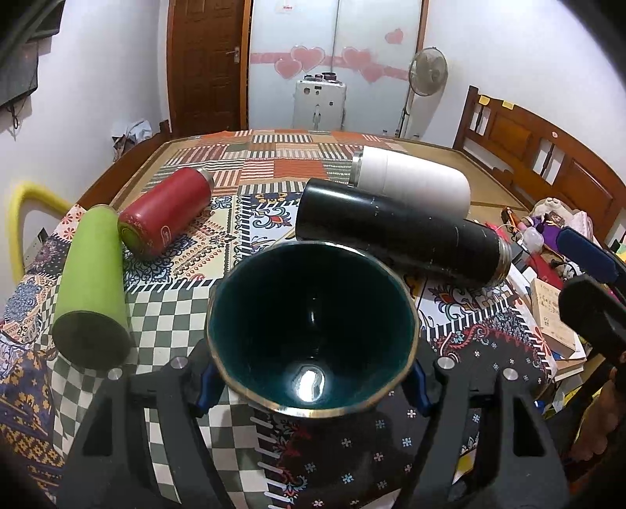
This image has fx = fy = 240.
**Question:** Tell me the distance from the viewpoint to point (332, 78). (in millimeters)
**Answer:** From where the picture was taken, point (332, 78) is about 1483 mm away.

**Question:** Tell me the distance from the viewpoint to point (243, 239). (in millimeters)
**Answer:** From where the picture was taken, point (243, 239) is about 239 mm away.

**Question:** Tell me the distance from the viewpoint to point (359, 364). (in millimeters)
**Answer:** From where the picture was taken, point (359, 364) is about 112 mm away.

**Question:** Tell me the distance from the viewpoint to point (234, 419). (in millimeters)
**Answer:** From where the picture was taken, point (234, 419) is about 113 mm away.

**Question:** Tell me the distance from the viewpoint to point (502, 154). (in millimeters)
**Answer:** From where the picture was taken, point (502, 154) is about 1009 mm away.

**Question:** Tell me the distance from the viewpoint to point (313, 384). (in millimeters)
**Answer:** From where the picture was taken, point (313, 384) is about 119 mm away.

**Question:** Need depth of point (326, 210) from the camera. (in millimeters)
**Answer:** The distance between the camera and point (326, 210) comes out to 190 mm.

